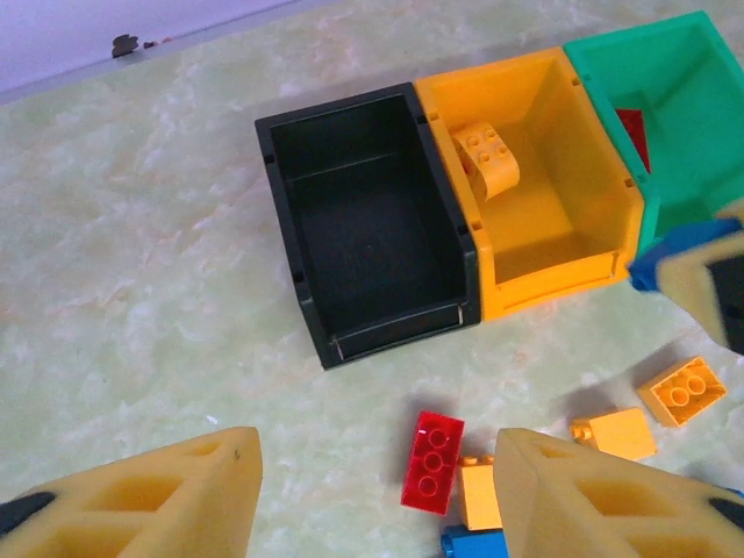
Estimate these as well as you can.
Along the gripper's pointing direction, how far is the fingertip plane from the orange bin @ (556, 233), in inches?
approx. 11.3 inches
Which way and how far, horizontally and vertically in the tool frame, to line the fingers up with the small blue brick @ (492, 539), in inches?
right by 2.9 inches and down by 8.6 inches
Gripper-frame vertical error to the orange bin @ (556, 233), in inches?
down by 3.2 inches
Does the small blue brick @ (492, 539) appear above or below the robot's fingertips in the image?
below
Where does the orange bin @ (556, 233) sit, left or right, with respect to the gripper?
right
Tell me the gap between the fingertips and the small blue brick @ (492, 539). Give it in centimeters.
approx. 25.4 centimeters
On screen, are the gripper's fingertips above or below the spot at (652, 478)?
above
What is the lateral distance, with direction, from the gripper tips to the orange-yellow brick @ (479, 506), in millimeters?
right by 67 millimeters
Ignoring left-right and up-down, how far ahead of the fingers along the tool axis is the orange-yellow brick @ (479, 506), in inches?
approx. 4.7 inches
